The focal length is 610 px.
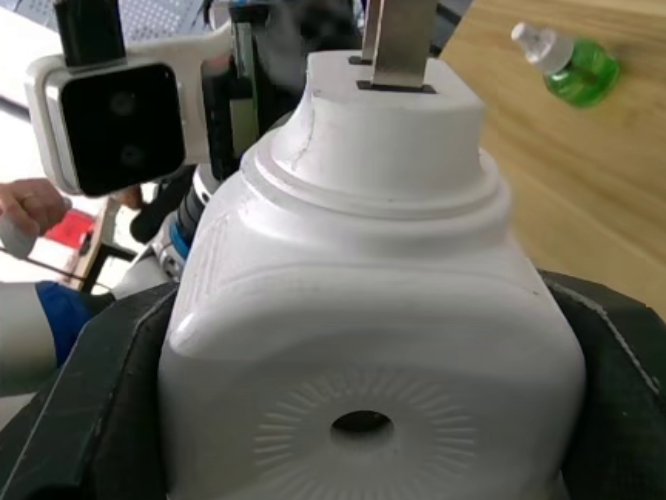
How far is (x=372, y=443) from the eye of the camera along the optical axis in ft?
0.276

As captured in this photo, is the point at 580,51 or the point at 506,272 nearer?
the point at 506,272

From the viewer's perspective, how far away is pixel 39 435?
2.35 inches

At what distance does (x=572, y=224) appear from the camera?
0.430 metres

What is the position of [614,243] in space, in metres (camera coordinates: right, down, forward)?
(0.181, -0.005, 0.396)

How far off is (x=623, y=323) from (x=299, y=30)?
14.8 centimetres

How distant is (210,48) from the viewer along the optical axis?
0.709ft

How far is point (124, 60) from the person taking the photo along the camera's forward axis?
7.84 inches

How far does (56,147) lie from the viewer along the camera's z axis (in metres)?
0.198

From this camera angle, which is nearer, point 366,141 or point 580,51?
point 366,141

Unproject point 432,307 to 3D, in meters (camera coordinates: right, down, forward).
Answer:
(0.011, 0.007, 0.070)

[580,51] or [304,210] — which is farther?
[580,51]

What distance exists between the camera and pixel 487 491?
8.6 cm

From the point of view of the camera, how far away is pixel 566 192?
0.445 meters

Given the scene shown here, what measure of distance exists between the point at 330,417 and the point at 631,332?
3.9 centimetres

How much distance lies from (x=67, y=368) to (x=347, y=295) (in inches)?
1.35

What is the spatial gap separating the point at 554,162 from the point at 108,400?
453 mm
